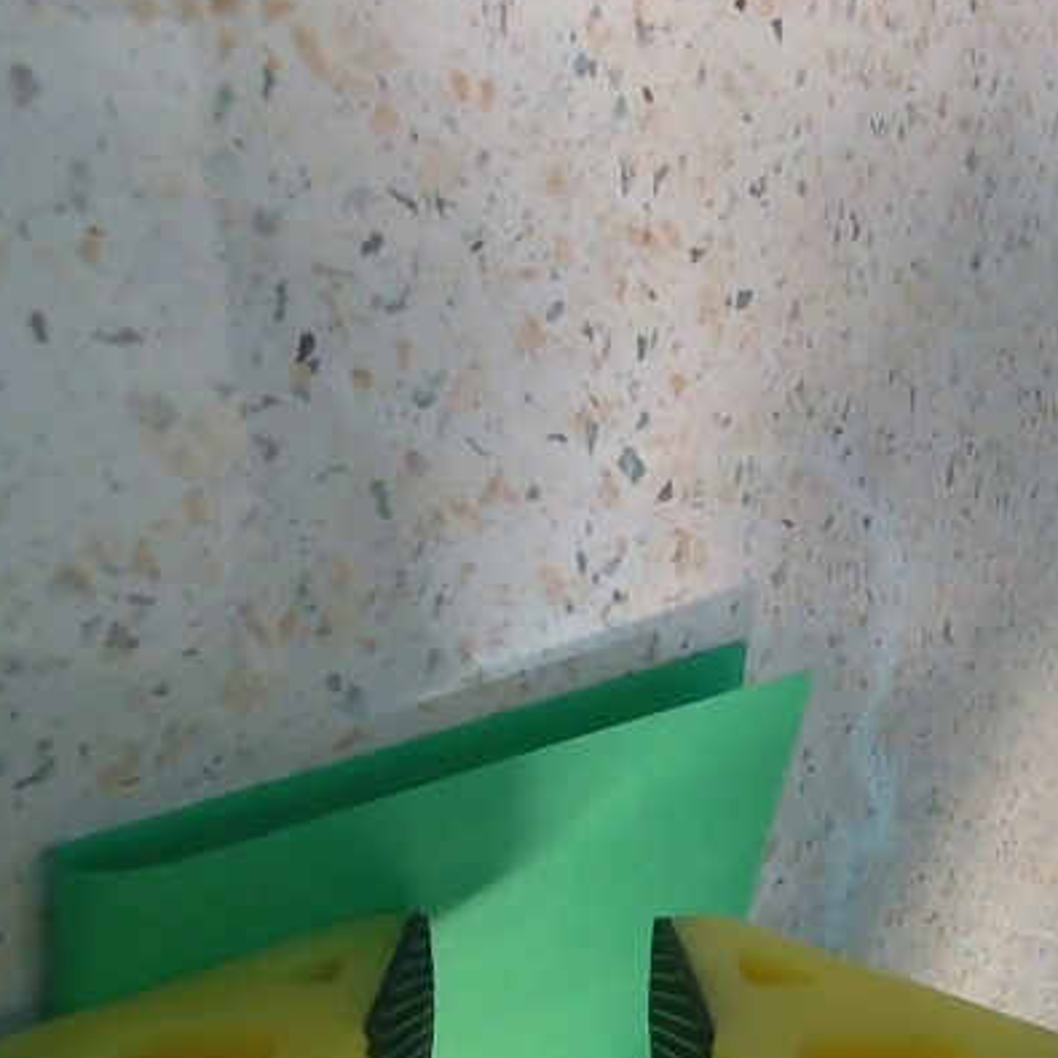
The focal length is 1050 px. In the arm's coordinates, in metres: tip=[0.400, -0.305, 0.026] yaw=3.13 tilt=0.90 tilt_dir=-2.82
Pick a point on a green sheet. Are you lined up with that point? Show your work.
Green sheet: at (545, 826)
Spot straight below the gripper: (436, 915)
Error right in the picture ≈ 0.016 m
Error up in the picture ≈ 0.004 m
Picture right, in the arm's axes = (cos(yaw), sin(yaw)) = (cos(3.13), sin(3.13)) = (-1.000, 0.012)
Picture up, in the arm's axes = (-sin(yaw), cos(yaw)) = (-0.012, -1.000)
Move = error right · picture right + error up · picture up = 0.016 · (-1.000, 0.012) + 0.004 · (-0.012, -1.000) = (-0.016, -0.004) m
Target = tip + move = (0.400, -0.305) + (-0.016, -0.004) = (0.384, -0.309) m
Length of the move = √((-0.016)² + (-0.004)²) = 0.016 m
Lined up (within 0.02 m)? 0.016 < 0.02, so yes
